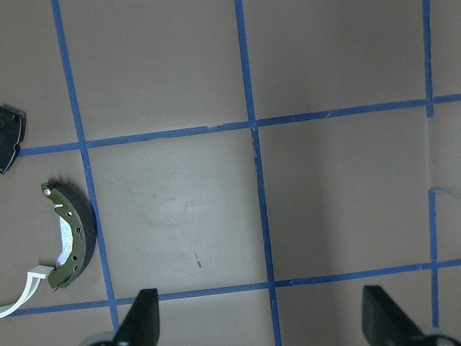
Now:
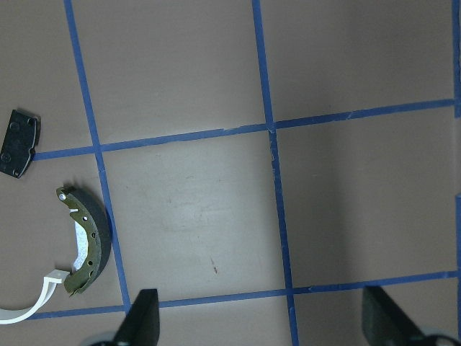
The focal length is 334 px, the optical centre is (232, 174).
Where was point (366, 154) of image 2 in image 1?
[344, 151]
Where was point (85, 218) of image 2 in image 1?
[70, 213]
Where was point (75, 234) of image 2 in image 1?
[59, 230]
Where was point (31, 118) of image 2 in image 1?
[16, 114]
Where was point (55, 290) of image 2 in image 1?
[39, 285]
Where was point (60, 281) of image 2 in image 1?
[44, 276]
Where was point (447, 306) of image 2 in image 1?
[422, 298]
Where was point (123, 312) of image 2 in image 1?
[107, 307]
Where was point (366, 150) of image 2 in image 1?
[344, 147]
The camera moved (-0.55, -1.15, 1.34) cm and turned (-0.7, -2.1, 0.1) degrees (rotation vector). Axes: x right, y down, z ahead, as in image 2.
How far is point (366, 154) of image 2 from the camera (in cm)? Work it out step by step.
In image 1: (344, 151)
Lens distortion: small
Corrected for the turn = (344, 151) rotated by (0.7, 2.1, -0.1) degrees = (358, 146)
Disparity in x = 358 - 366 = -8 px, too small to triangulate
Depth by eye ≈ 44.6 cm
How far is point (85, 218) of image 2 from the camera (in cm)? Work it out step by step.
In image 1: (70, 213)
Lens distortion: small
Corrected for the turn = (70, 213) rotated by (0.7, 2.1, -0.1) degrees = (85, 209)
Disparity in y = 209 - 218 = -9 px, too small to triangulate
Depth by eye ≈ 46.3 cm
